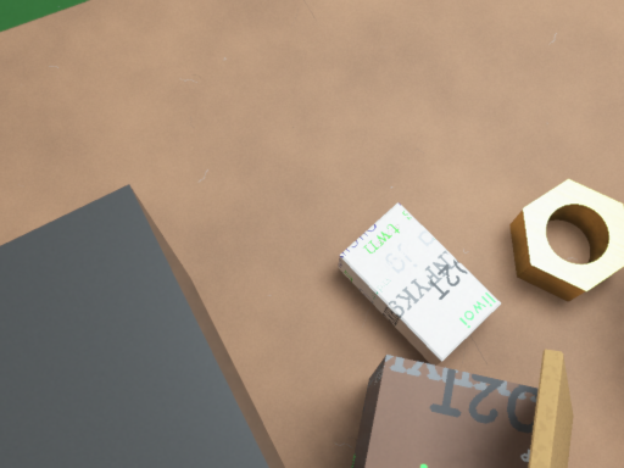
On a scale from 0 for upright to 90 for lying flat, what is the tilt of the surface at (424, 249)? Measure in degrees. 90
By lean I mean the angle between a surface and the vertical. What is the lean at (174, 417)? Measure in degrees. 90
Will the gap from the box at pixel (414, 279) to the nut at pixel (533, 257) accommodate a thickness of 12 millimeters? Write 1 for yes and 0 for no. 1
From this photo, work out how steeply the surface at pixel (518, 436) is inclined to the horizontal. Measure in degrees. 0
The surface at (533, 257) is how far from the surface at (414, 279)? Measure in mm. 45
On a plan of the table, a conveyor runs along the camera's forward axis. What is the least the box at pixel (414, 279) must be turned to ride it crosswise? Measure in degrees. 47
